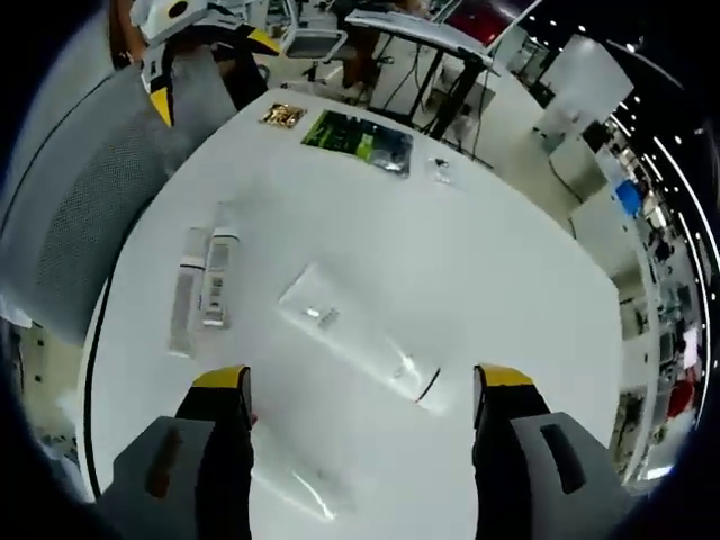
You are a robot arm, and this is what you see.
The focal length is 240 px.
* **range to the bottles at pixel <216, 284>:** 17.3 cm.
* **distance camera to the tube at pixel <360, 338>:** 22.0 cm.
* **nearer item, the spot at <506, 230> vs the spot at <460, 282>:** The spot at <460, 282>.
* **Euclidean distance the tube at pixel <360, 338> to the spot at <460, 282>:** 14.1 cm.
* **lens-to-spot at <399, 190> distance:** 30.3 cm.
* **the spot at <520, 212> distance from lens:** 37.3 cm.
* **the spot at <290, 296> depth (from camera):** 21.8 cm.
